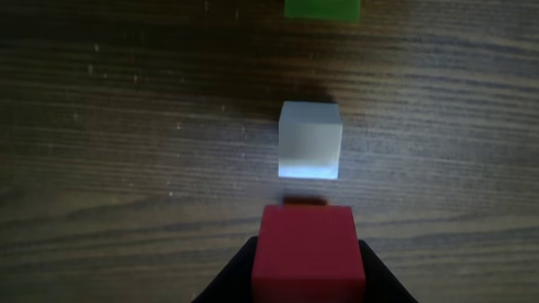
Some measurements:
Input: In a depth map where nearer surfaces are rendered brighter, which of the red cube @ column 309, row 254 or the pale grey-white cube @ column 310, row 140 would appear darker?
a: the pale grey-white cube b: the red cube
Output: a
Input: Using a heat-style depth colormap where near is light and far is dark, would the pale grey-white cube @ column 310, row 140 or the red cube @ column 309, row 254 be the lighter patch? Select the pale grey-white cube @ column 310, row 140 or the red cube @ column 309, row 254.
a: the red cube b: the pale grey-white cube
Output: a
